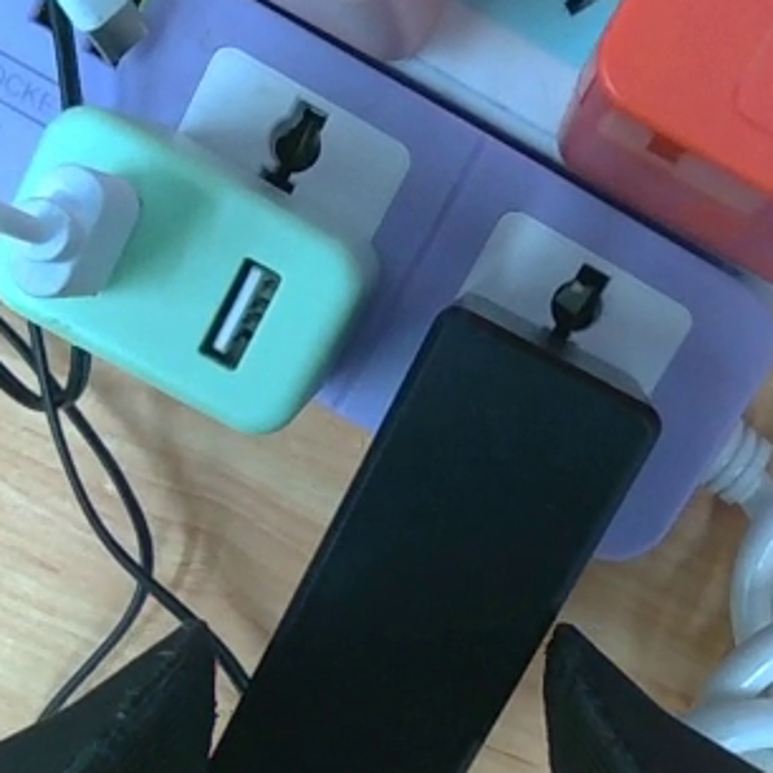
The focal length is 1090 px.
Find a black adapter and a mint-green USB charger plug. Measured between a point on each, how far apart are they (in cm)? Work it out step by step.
Black adapter: pixel (516, 433), depth ≈ 12.8 cm
Mint-green USB charger plug: pixel (221, 311), depth ≈ 12.5 cm
Offset across the image ≈ 3.7 cm
Depth offset = 12.8 - 12.5 = 0.3 cm
Straight-line distance = sqrt(offset across the image^2 + depth offset^2) = sqrt(3.7^2 + 0.3^2) = 3.7 cm
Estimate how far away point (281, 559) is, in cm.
21.0
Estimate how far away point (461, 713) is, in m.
0.135
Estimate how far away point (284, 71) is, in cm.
16.1
